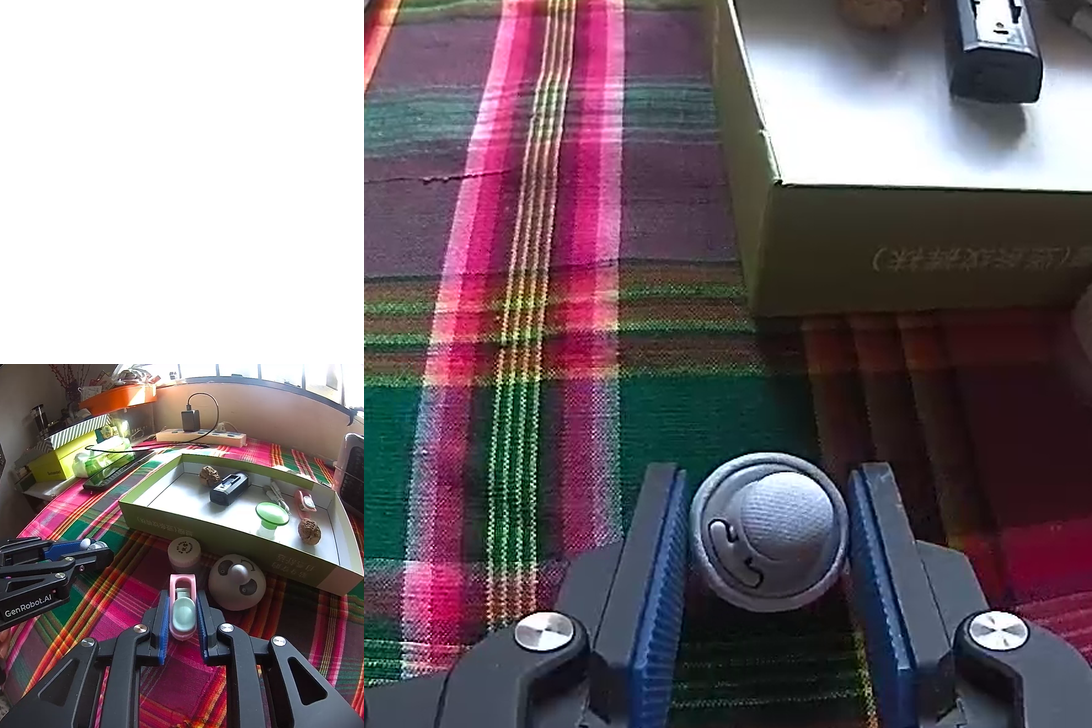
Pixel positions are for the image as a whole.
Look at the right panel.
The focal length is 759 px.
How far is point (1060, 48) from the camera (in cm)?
23.9
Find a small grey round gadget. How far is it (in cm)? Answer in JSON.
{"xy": [768, 531], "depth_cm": 9.8}
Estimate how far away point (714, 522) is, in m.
0.10
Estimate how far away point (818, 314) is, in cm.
15.6
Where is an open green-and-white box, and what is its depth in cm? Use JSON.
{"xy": [1015, 232], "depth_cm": 14.0}
